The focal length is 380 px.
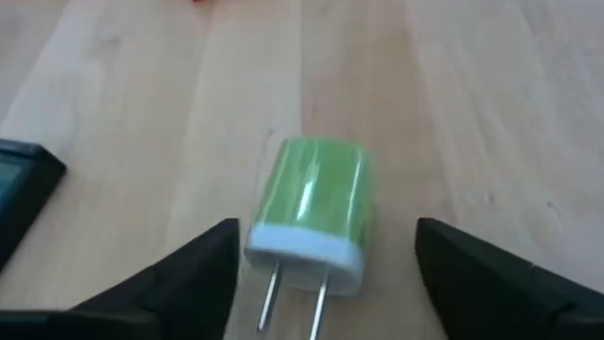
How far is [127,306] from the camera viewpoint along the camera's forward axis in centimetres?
5.8

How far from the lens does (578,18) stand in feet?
0.50

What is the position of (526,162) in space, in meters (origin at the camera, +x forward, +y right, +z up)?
(0.122, 0.072, 0.002)

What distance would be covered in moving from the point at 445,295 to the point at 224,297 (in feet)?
0.17

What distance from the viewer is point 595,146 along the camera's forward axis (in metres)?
0.12

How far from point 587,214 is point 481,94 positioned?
52mm

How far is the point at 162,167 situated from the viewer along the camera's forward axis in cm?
14.2

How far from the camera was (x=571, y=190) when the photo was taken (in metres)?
0.12

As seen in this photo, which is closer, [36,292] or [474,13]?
[36,292]

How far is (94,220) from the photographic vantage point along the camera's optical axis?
133mm

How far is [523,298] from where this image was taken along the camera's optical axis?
6.5 centimetres

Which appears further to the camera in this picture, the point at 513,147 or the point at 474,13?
the point at 474,13

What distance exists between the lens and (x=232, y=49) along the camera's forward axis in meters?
0.17

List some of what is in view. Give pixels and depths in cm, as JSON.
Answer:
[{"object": "table", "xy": [521, 103], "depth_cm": 13.4}, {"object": "plug", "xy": [312, 213], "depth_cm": 9.0}]

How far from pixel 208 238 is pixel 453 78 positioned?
0.11 meters

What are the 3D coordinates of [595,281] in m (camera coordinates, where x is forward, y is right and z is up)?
(0.101, 0.077, -0.029)

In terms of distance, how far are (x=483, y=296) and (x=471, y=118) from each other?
0.248 feet

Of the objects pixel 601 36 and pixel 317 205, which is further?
pixel 601 36
